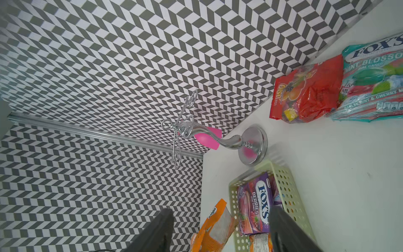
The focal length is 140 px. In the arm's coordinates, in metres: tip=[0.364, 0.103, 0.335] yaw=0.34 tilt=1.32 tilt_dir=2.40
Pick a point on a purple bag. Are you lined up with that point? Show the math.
Purple bag: pixel (257, 203)
Where the gripper would land if lowered vertically: (386, 221)
Gap right in the image ≈ -0.212 m
Gap up in the image ≈ 0.043 m
Image right, in the arm's axes = (cos(yaw), sin(yaw)) = (cos(0.34), sin(0.34)) = (0.943, 0.333)
Image up, in the arm's axes = (-sin(yaw), cos(yaw)) = (-0.333, 0.943)
Move = gap right * image right + gap up * image up = -0.212 * (0.943, 0.333) + 0.043 * (-0.333, 0.943) = (-0.214, -0.030) m
New position = tip + move = (0.364, 0.103) + (-0.214, -0.030) = (0.150, 0.073) m
Distance to move = sqrt((-0.214)^2 + (-0.030)^2) = 0.216 m
Lined up (within 0.02 m)? 0.216 >= 0.02, so no
